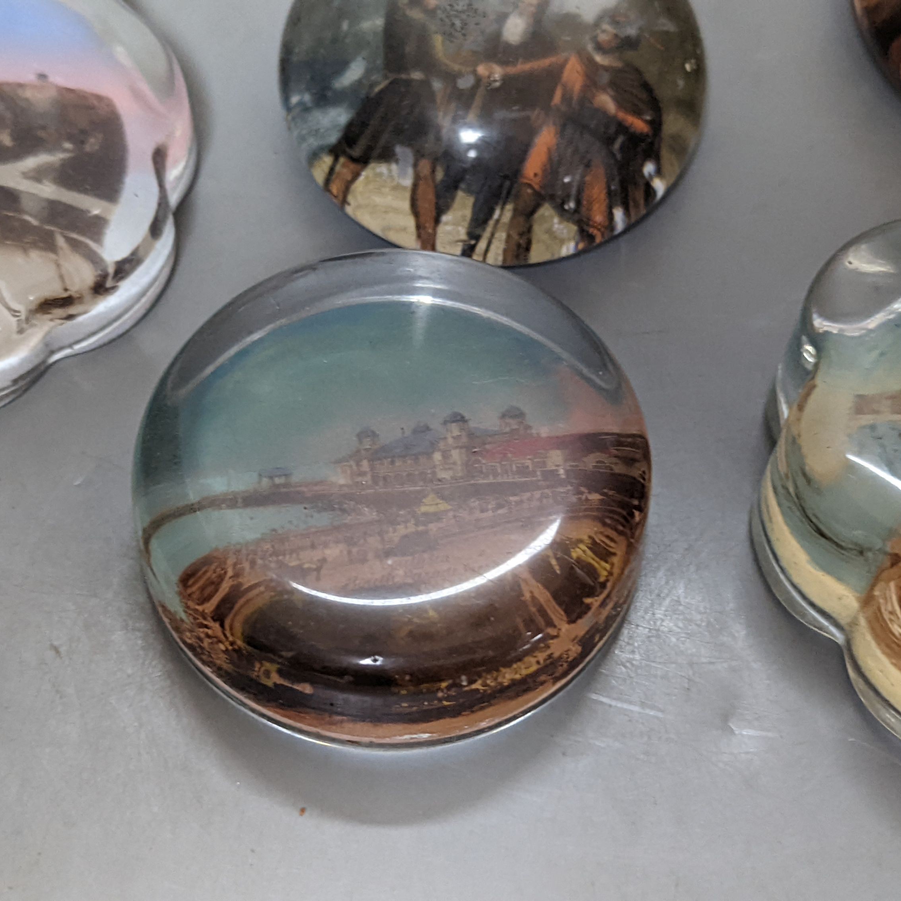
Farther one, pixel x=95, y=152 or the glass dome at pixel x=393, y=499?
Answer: Pixel x=95, y=152.
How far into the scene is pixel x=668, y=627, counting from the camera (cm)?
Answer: About 26.8 centimetres.
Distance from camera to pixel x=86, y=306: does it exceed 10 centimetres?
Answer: Yes.
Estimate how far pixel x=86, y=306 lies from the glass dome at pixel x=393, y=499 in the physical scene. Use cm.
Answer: About 7.5 centimetres.
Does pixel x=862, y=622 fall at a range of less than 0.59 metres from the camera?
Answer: Yes.
